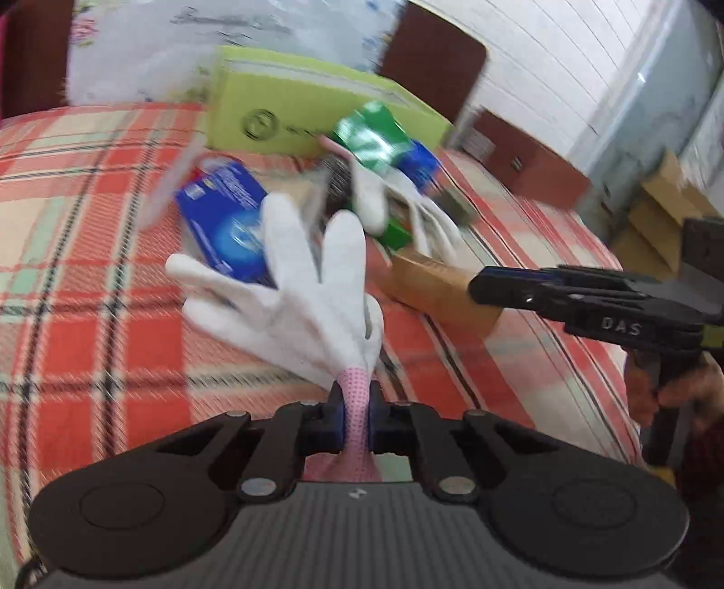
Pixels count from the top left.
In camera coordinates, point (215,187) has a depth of 0.21 m.
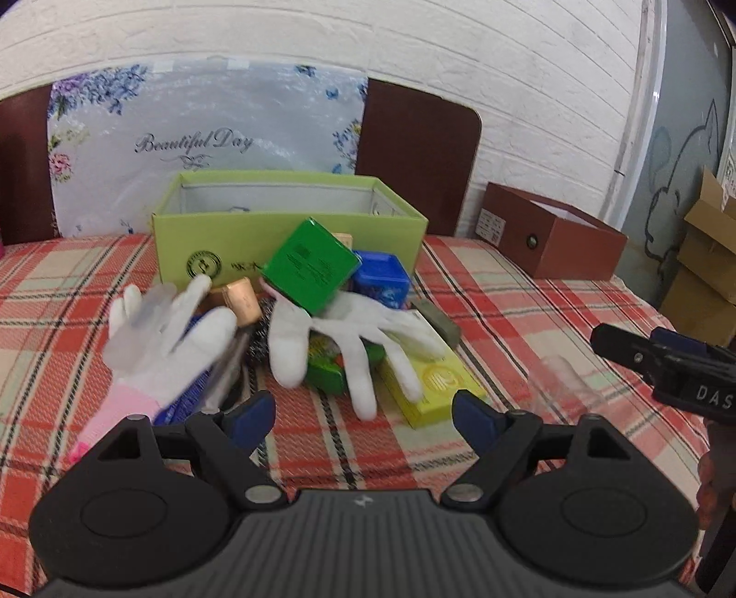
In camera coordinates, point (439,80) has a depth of 0.46 m.
